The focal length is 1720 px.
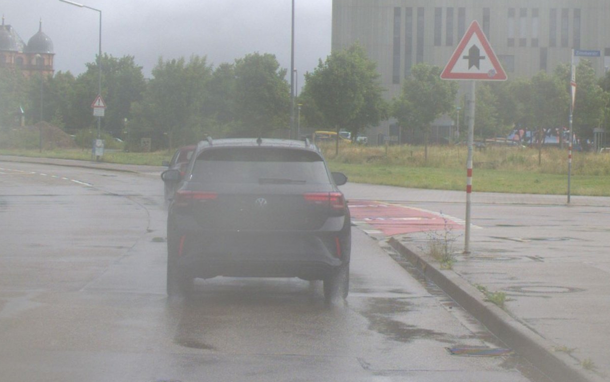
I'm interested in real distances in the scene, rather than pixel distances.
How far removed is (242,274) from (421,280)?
384 centimetres

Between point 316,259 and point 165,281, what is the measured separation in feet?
4.53

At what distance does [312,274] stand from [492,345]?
2.61 m

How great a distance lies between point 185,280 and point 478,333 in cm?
281

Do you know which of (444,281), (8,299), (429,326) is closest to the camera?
(429,326)

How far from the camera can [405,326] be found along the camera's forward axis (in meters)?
15.6

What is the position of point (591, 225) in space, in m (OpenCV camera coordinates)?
(3.48, 0.41, 20.86)

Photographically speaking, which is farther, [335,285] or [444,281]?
[444,281]

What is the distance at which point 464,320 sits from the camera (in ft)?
49.6

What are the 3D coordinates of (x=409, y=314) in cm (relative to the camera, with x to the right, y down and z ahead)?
(96, 112, 1578)

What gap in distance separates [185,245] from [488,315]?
2786 mm

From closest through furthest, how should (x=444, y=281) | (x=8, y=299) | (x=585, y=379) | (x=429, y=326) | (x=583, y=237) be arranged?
(x=585, y=379) < (x=429, y=326) < (x=8, y=299) < (x=444, y=281) < (x=583, y=237)

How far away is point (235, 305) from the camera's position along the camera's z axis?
1566cm

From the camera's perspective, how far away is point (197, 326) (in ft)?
51.1

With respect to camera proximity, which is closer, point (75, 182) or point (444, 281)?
point (75, 182)

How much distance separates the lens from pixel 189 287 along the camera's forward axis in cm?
1562

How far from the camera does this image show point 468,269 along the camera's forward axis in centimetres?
1875

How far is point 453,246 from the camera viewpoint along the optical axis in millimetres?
20747

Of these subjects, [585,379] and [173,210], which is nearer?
[585,379]

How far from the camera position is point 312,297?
15584 millimetres

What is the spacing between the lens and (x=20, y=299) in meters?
16.2

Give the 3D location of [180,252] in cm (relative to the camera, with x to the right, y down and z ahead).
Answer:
(-113, 56, 1559)

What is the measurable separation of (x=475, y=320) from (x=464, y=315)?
1.53ft
